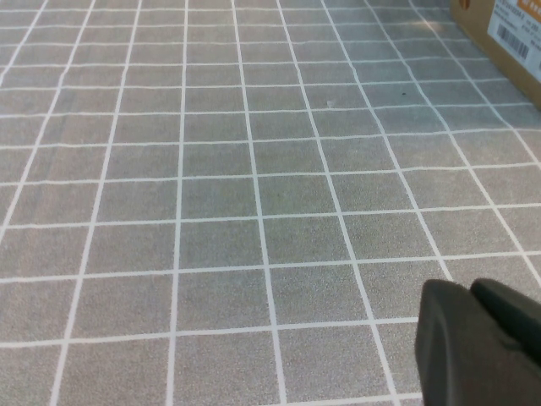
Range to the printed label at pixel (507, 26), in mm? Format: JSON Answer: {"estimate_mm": 434}
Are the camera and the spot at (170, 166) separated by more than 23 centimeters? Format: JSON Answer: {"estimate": true}
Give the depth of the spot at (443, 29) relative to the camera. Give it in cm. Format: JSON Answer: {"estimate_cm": 51.3}
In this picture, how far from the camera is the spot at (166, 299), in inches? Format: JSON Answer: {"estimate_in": 10.3}
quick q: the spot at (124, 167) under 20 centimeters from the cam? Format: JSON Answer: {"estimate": false}
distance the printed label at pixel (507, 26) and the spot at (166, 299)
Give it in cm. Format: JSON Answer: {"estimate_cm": 36.7}
